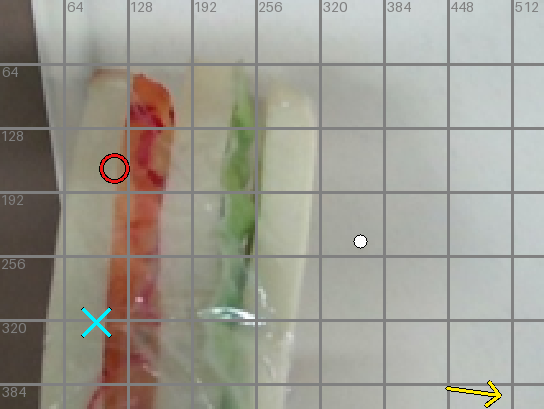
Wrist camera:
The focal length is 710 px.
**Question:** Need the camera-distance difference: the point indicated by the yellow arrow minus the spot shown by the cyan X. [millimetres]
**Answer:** 98

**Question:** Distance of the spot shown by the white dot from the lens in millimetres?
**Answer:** 206

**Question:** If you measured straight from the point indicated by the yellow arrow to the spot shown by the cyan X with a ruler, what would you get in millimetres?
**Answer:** 147

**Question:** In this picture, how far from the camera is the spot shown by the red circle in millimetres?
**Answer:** 143

